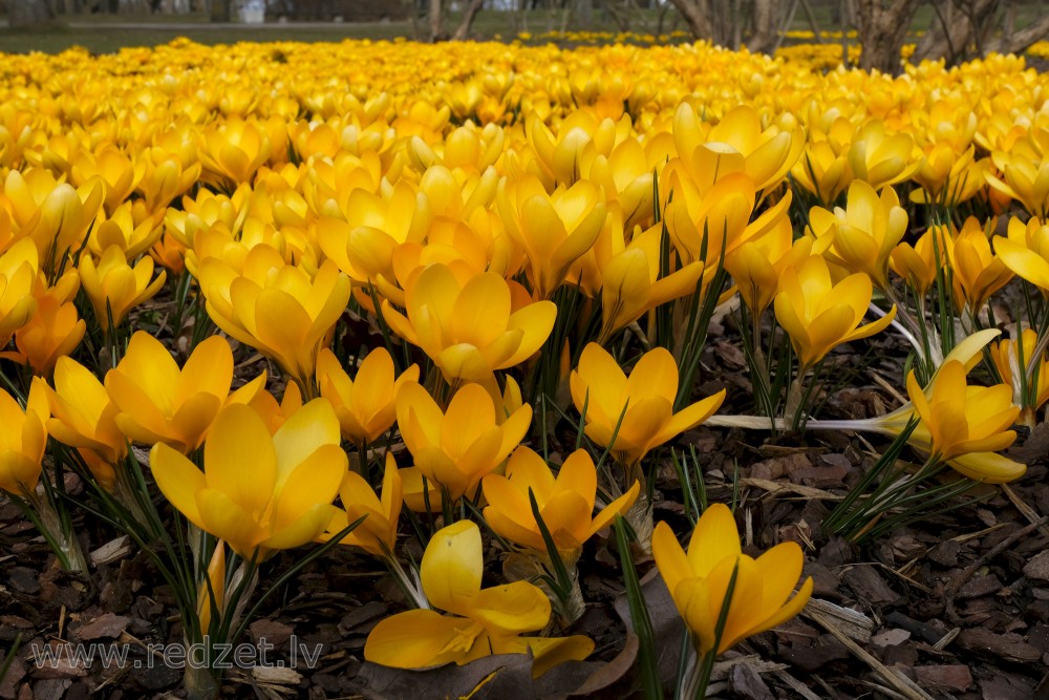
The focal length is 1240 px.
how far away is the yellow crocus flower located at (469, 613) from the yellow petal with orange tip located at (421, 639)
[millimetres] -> Close to 21 millimetres.
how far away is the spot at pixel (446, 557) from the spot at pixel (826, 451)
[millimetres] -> Close to 212 millimetres.
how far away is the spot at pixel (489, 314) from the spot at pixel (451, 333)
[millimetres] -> Close to 14 millimetres.
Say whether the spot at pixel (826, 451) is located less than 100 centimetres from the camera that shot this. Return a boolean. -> true
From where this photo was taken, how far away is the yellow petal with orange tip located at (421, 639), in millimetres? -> 355 millimetres, roughly.
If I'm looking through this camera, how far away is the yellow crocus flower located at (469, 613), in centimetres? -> Estimated at 34.3 centimetres.
